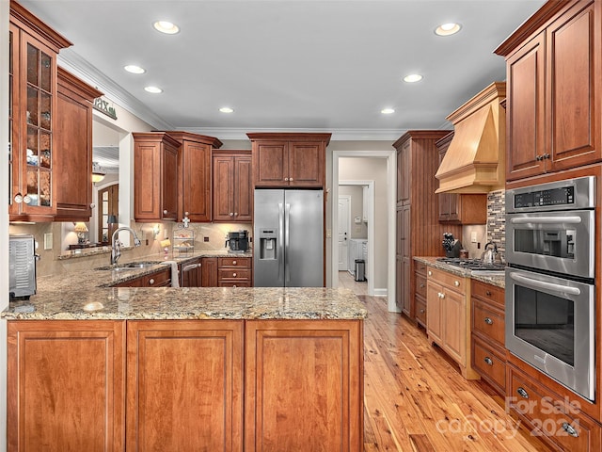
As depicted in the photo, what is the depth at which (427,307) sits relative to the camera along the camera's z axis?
161 inches

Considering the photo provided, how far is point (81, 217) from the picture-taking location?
2580 millimetres

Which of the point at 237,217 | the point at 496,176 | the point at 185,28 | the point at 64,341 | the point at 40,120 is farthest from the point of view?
the point at 237,217

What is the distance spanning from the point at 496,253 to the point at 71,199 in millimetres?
3626

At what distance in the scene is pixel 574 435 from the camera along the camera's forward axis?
5.91 feet

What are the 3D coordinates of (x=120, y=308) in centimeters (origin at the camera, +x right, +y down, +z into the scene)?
(-84, 38, 174)

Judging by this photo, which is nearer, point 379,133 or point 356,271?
point 379,133

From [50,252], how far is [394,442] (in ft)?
9.23

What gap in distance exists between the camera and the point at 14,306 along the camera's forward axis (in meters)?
1.79

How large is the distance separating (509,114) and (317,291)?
165 cm

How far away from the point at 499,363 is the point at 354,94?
9.31 feet

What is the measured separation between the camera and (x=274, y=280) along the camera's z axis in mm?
4773

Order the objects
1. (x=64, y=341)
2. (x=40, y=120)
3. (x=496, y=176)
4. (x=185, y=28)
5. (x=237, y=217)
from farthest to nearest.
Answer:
(x=237, y=217) → (x=496, y=176) → (x=185, y=28) → (x=40, y=120) → (x=64, y=341)

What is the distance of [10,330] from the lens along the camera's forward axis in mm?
1678

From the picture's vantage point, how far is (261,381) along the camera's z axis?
167cm

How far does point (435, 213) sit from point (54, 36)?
13.8ft

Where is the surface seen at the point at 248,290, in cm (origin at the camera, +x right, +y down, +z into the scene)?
(-30, 37, 216)

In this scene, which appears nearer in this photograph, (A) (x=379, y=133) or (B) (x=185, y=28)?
(B) (x=185, y=28)

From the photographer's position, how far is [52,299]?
1.95 m

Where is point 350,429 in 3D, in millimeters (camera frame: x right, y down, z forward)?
(219, 902, 1657)

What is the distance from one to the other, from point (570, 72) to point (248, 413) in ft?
7.23

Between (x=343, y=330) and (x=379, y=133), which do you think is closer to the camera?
(x=343, y=330)

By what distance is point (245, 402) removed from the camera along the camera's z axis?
1665 millimetres
